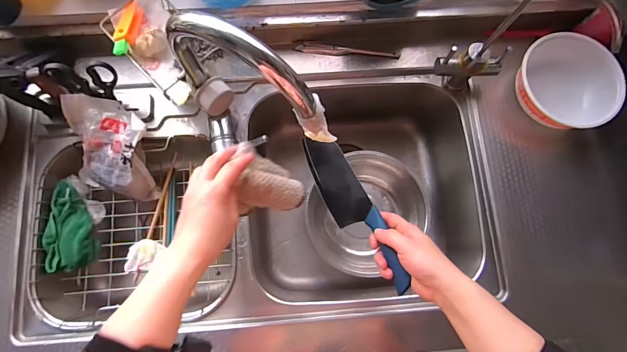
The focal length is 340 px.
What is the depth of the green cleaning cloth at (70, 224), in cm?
60.6
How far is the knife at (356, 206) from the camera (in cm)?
51.7
